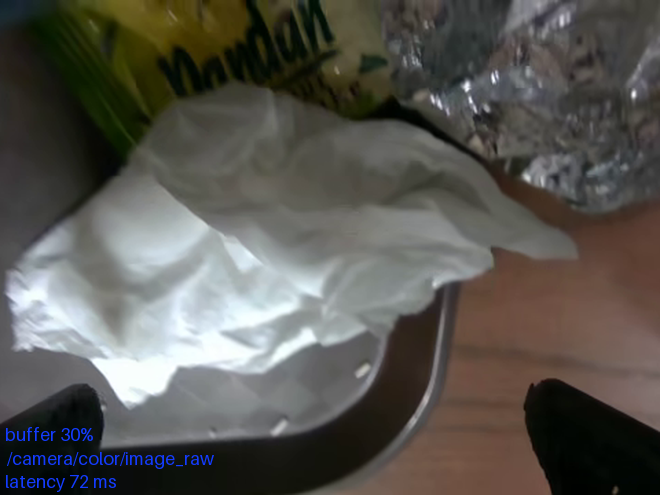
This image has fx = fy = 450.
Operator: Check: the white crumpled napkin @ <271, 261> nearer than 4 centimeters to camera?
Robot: no
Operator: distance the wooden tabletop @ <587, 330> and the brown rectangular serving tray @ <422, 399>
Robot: about 6.5 centimeters
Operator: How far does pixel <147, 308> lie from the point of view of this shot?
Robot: about 10.7 centimeters
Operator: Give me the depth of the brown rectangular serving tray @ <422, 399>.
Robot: about 14.3 centimeters
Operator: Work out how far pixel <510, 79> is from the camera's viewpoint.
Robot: about 9.4 centimeters
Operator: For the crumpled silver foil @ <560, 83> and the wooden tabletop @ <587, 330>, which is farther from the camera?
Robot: the wooden tabletop
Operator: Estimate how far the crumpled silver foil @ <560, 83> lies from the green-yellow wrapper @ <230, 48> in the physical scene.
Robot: about 6.9 centimeters
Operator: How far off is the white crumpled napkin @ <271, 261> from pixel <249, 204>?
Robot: about 1.4 centimeters
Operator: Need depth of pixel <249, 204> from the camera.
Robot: about 9.5 centimeters
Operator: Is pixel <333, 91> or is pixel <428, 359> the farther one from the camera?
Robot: pixel <428, 359>
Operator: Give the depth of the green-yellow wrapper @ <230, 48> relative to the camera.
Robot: about 9.4 centimeters
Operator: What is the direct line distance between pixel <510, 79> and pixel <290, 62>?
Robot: about 4.6 centimeters
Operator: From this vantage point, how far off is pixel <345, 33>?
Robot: about 9.1 centimeters
